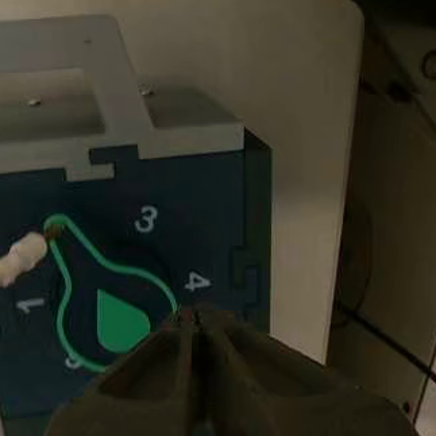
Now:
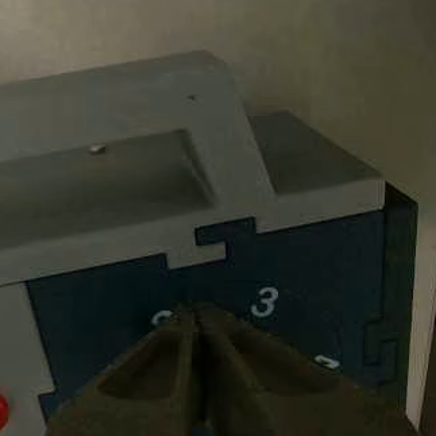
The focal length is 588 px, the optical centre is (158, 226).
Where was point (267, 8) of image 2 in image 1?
[185, 3]
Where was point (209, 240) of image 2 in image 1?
[100, 161]
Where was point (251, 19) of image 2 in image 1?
[172, 11]
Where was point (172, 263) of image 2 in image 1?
[70, 177]
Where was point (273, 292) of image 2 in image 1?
[153, 211]
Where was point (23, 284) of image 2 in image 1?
out of view
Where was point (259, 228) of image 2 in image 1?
[141, 155]
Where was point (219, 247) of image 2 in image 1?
[108, 167]
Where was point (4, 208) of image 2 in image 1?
out of view
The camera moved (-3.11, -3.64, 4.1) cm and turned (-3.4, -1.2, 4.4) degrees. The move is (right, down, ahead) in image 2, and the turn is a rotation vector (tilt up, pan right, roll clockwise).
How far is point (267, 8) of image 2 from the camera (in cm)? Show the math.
Same point in image 1: (185, 3)
Lens distortion: small
Corrected for the turn = (185, 3) rotated by (3.4, 1.2, -4.4) degrees = (179, -40)
Shift in x = 179 − 267 = -88 px
Pixels from centre = 179 − 158 = 21 px
Depth = (focal length × move right − pixels from centre × move ahead) ÷ shift = (588 × (-3.11) − 21 × 4.1) ÷ (-88) = (-1828.68 − 86.1) ÷ (-88) = -1914.78 ÷ (-88) = 21.8 cm
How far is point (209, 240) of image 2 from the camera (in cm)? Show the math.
Same point in image 1: (100, 161)
Lens distortion: small
Corrected for the turn = (100, 161) rotated by (3.4, 1.2, -4.4) degrees = (106, 130)
Shift in y = 130 − 240 = -110 px
Pixels from centre = 130 − 226 = -96 px
Depth = (focal length × move down − pixels from centre × move ahead) ÷ shift = (588 × (-3.64) − (-96) × 4.1) ÷ (-110) = (-2140.32 − (-393.6)) ÷ (-110) = -1746.72 ÷ (-110) = 15.9 cm
